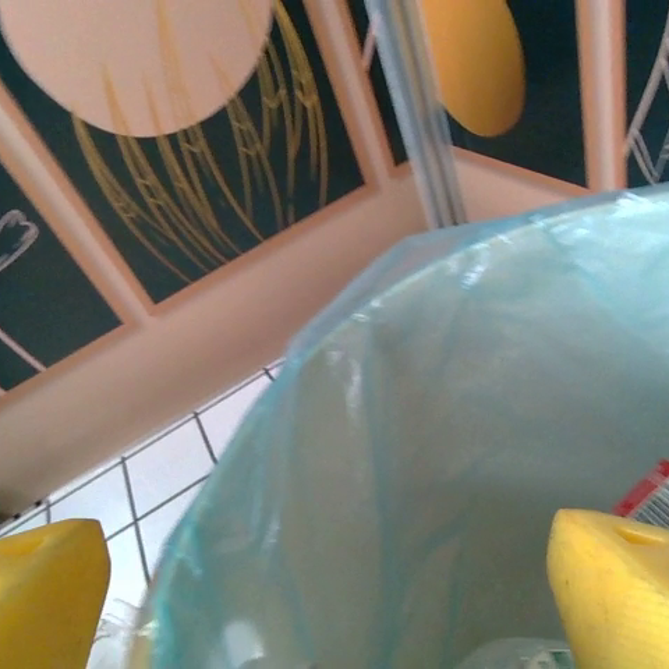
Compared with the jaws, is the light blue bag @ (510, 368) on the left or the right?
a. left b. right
b.

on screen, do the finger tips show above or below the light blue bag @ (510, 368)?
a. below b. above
a.

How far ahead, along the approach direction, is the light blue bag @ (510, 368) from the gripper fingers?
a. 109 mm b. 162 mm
a.

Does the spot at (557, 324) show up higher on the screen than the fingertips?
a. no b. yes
b.

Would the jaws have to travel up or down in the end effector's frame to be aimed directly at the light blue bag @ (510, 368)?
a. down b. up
a.

